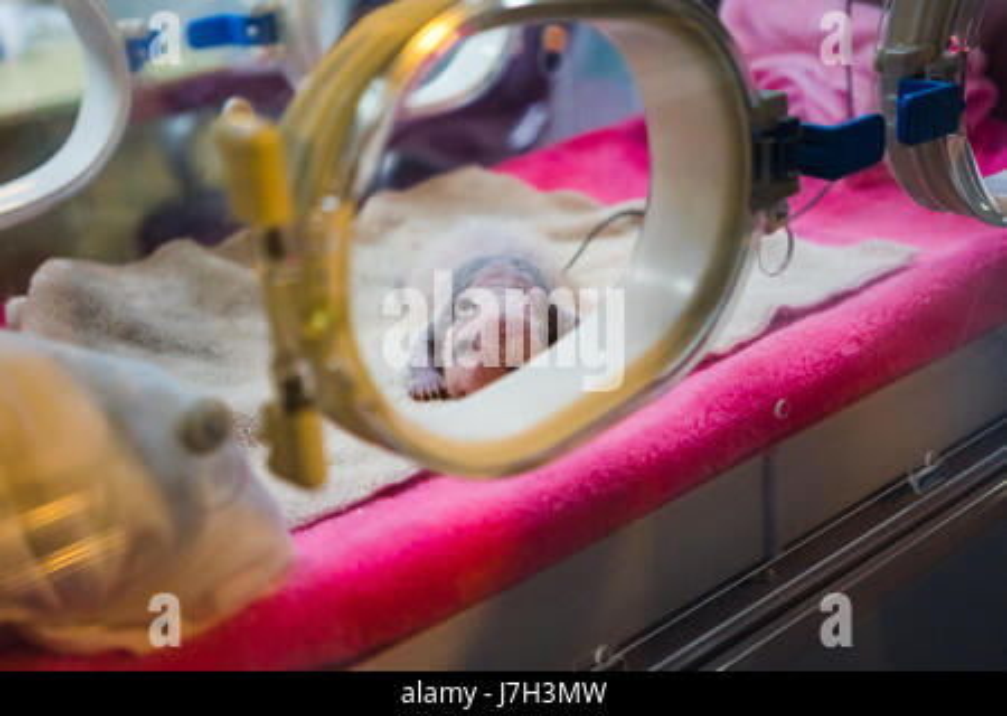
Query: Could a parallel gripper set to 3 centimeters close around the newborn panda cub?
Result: No
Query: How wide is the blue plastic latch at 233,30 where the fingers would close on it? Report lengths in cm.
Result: 2.0
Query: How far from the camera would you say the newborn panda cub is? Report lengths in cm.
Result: 101.6
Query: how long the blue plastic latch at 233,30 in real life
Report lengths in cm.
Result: 6.4
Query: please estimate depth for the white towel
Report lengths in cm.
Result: 106.1
